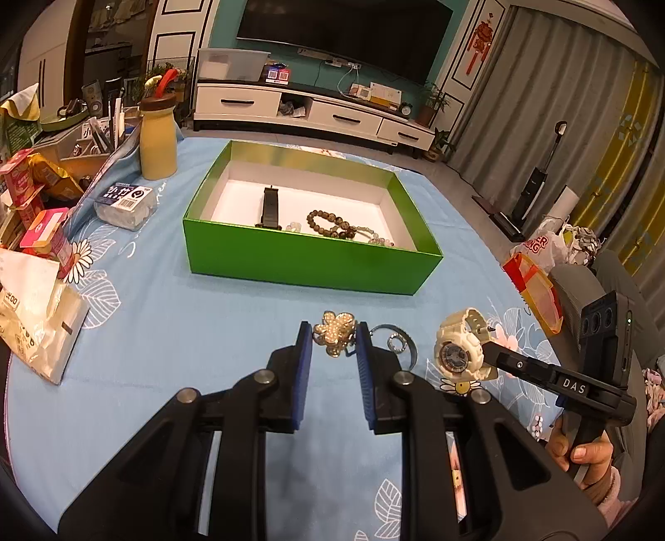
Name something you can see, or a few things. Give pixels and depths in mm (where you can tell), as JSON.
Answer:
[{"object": "blue floral tabletop", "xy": [166, 333], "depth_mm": 193}, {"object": "green box", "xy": [312, 259], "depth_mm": 251}, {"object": "brown bead bracelet", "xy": [328, 222]}, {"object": "pearl flower brooch", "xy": [334, 333], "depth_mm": 124}, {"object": "yellow bottle", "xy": [156, 141], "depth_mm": 295}, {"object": "black strap", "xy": [270, 207], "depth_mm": 310}]

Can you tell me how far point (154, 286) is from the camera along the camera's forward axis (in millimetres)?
218

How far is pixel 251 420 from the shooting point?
59 mm

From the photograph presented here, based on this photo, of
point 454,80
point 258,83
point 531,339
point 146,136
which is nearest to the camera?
point 146,136

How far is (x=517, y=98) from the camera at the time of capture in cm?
157.4

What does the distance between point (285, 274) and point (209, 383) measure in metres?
0.134

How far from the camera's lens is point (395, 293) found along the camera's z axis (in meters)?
0.310

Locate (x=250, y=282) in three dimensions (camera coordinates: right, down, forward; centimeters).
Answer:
(-8.7, 2.0, 26.3)

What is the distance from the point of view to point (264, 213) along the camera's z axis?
0.302 metres

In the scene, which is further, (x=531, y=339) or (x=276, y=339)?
(x=531, y=339)

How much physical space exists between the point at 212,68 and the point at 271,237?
1734mm

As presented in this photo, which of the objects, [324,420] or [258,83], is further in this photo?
[258,83]

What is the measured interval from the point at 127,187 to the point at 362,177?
36.7 cm

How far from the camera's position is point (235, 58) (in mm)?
1175

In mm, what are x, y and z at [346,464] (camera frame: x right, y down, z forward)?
(12, 164, 162)

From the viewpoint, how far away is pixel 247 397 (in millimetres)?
68

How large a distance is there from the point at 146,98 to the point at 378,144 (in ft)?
6.777

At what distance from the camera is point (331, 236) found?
0.344 metres
